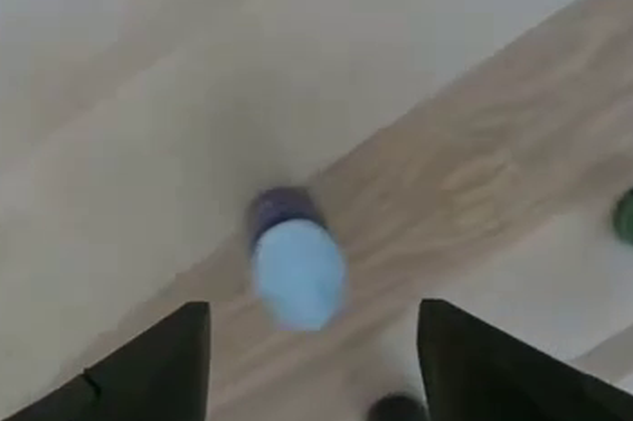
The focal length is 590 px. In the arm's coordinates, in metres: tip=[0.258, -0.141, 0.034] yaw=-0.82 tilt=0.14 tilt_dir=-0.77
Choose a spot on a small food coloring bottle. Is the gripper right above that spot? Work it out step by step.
Small food coloring bottle: at (295, 259)
Going straight down, the gripper lands at: (318, 327)
Gap right in the image ≈ -0.003 m
Gap up in the image ≈ 0.011 m
Image right, in the arm's axes = (cos(yaw), sin(yaw)) = (cos(-0.82), sin(-0.82)) = (0.682, -0.731)
Image up, in the arm's axes = (-sin(yaw), cos(yaw)) = (0.731, 0.682)
Move = gap right × image right + gap up × image up = -0.003 × (0.682, -0.731) + 0.011 × (0.731, 0.682) = (0.006, 0.010) m
Goal = tip + move = (0.258, -0.141) + (0.006, 0.010) = (0.264, -0.131) m
Distance to move = √(0.006² + 0.010²) = 0.012 m
Lined up (within 0.02 m)? 0.012 < 0.02, so yes
